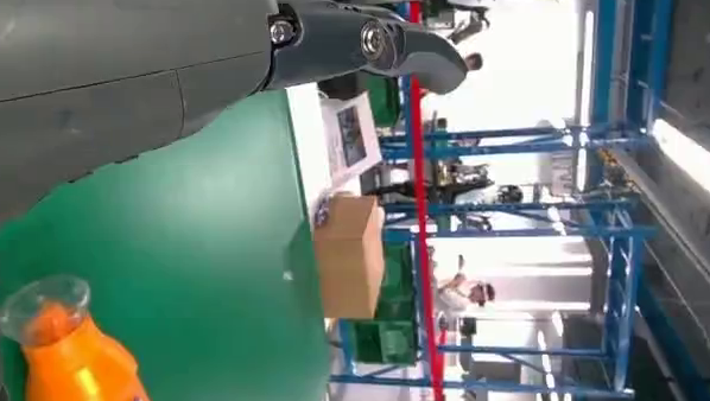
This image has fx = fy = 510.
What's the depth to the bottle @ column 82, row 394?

Estimated at 33.2 cm.

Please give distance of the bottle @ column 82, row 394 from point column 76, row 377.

Looks like 1.3 cm.

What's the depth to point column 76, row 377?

Around 33.0 cm.

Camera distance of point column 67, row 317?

Approximately 32.4 cm.

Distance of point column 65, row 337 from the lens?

Point column 65, row 337 sits about 32.6 cm away.

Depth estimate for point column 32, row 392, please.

Point column 32, row 392 sits about 32.5 cm away.

